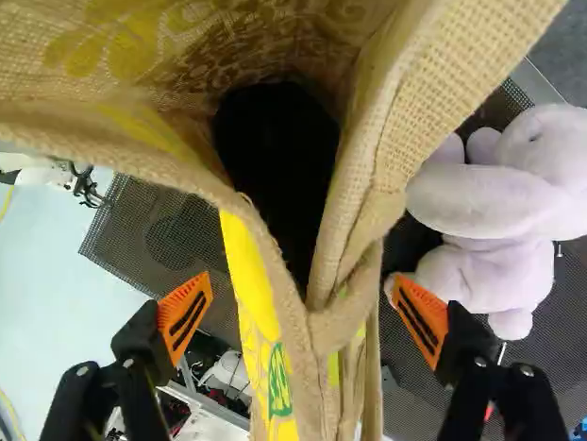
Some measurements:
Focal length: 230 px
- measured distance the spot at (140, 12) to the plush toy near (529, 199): 28cm
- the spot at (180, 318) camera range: 13cm
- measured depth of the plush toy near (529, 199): 18cm
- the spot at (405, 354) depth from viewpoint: 41cm
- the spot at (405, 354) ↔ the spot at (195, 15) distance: 53cm
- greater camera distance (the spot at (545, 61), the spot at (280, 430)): the spot at (545, 61)
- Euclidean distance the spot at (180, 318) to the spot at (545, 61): 50cm
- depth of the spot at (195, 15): 12cm
